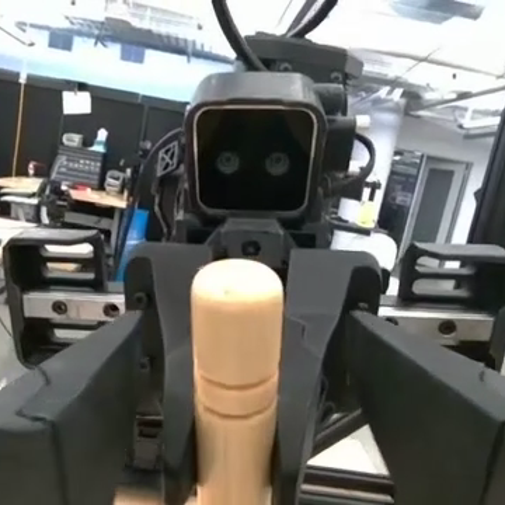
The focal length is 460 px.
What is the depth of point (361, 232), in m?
3.764
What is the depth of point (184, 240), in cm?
17.9
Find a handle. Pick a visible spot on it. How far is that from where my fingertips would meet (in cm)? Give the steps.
Where the fingertips would meet: at (249, 336), depth ≈ 11.0 cm
Handle: at (236, 288), depth ≈ 7.9 cm
Forward = object depth − fingertip depth = 7.9 − 11.0 = -3.1 cm
Right of the fingertips ≈ -0.5 cm
Down from the fingertips ≈ -1.4 cm
Straight-line distance = √(forward² + right² + down²) = √((-3.1)² + (-0.5)² + (-1.4)²) = 3.4 cm
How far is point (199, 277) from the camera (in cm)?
8.4
